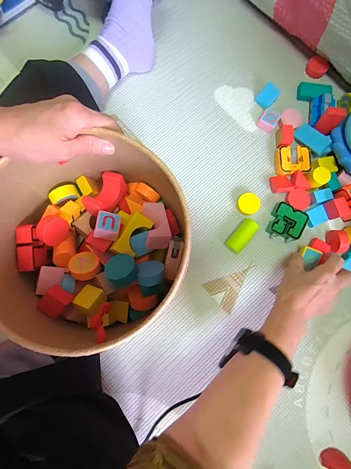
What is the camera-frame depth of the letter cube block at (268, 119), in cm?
47.6
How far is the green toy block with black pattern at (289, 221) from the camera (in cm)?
44.8
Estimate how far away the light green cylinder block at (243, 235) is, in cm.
44.1
